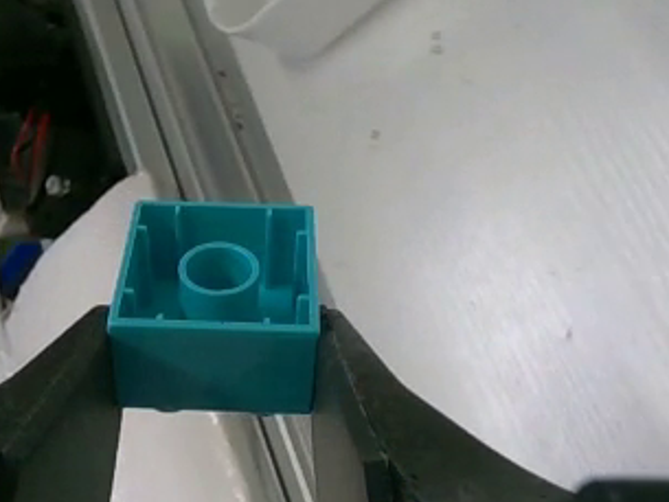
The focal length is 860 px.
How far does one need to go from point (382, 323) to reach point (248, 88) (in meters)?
0.140

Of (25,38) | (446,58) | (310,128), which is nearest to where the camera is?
(446,58)

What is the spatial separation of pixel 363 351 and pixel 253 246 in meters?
0.037

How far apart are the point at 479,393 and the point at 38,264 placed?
0.856ft

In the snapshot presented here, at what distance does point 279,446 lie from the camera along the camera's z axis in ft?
1.155

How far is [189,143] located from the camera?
418mm

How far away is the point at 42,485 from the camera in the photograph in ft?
0.287

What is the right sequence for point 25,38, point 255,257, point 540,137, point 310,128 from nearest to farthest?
point 255,257 → point 540,137 → point 310,128 → point 25,38

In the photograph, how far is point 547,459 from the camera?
275mm

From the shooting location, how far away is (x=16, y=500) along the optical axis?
0.077 m

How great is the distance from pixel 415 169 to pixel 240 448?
134 millimetres

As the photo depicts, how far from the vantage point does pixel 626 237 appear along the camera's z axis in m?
0.266

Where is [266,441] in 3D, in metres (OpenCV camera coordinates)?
(-0.028, 0.078, 0.355)

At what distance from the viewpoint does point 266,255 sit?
148mm

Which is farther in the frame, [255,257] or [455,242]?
[455,242]

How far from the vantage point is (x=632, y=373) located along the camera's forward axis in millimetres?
261

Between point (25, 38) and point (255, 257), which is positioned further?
point (25, 38)

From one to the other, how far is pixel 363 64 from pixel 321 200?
2.17 inches

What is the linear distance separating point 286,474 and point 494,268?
124 millimetres

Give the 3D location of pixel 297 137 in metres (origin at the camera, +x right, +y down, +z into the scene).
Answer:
(-0.016, -0.047, 0.351)

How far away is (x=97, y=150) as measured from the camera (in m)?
0.425

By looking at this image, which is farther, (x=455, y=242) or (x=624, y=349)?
(x=455, y=242)

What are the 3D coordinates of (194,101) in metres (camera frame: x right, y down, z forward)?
(-0.070, -0.074, 0.420)
